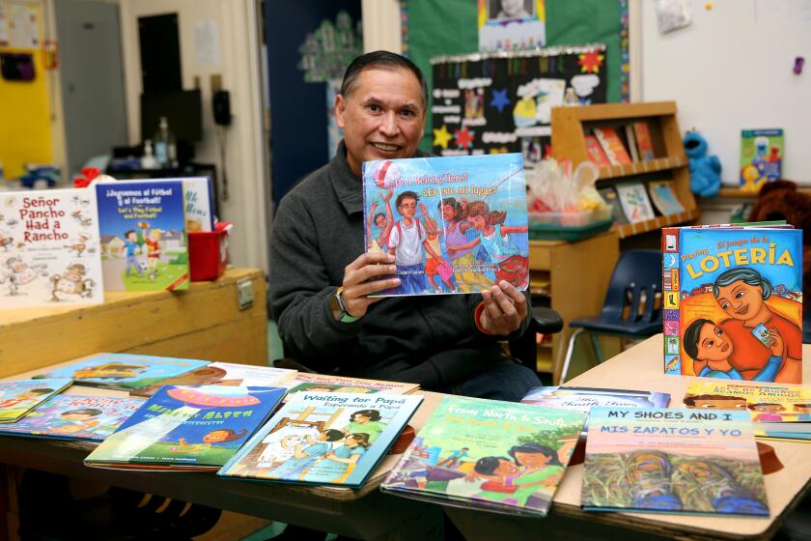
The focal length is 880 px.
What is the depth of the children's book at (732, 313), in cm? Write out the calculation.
Endpoints: (732, 224), (732, 380)
Real span ≈ 32.7 cm
Apparent span = 380 - 224 = 156 px
Depth = focal length × real span / apparent span = 880 × 32.7 / 156 = 184.5 cm
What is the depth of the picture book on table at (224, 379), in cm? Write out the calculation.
Endpoints: (130, 391), (293, 379)
Real span ≈ 36.5 cm
Apparent span = √((293 - 130)² + (391 - 379)²) = 163 px
Depth = focal length × real span / apparent span = 880 × 36.5 / 163 = 197.1 cm
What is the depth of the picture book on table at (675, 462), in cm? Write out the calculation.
Endpoints: (583, 462), (762, 469)
Real span ≈ 25.8 cm
Apparent span = √((762 - 583)² + (469 - 462)²) = 179 px
Depth = focal length × real span / apparent span = 880 × 25.8 / 179 = 126.8 cm
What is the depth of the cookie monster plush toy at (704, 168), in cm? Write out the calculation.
Endpoints: (698, 131), (710, 198)
Real span ≈ 35.0 cm
Apparent span = √((710 - 698)² + (198 - 131)²) = 68 px
Depth = focal length × real span / apparent span = 880 × 35.0 / 68 = 452.9 cm
